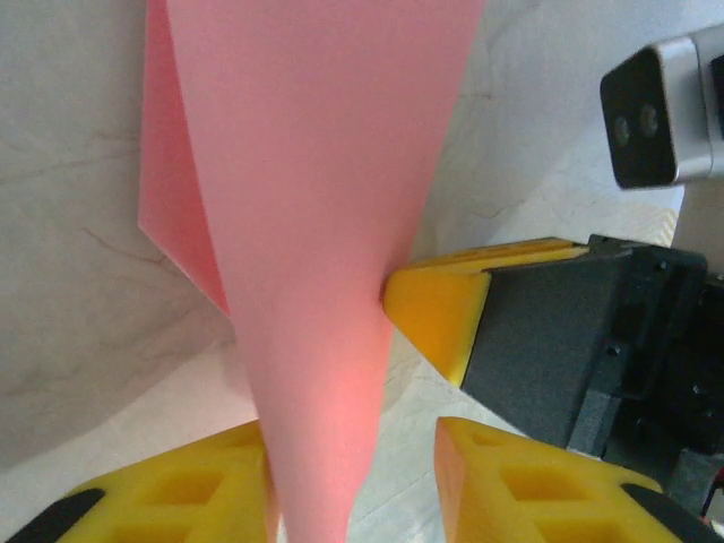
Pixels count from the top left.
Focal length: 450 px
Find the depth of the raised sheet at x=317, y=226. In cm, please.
12.0 centimeters
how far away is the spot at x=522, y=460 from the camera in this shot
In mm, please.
71 millimeters
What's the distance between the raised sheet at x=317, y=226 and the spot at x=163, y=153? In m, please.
0.045 meters
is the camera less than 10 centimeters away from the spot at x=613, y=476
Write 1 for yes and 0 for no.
1
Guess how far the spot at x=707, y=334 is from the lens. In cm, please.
11.6 centimeters
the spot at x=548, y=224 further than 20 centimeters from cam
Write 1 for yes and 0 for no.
1
